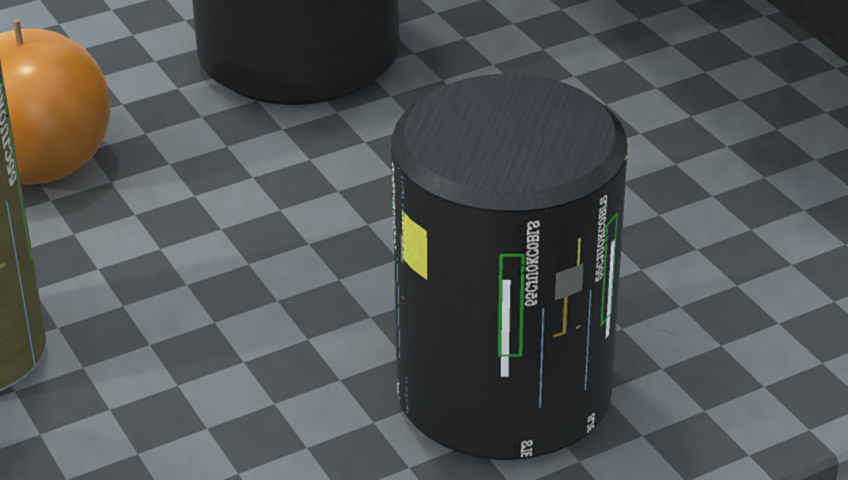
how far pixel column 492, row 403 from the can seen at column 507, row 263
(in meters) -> 0.058
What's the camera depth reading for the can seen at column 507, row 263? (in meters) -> 0.596
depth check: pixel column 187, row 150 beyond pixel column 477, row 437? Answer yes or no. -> Yes
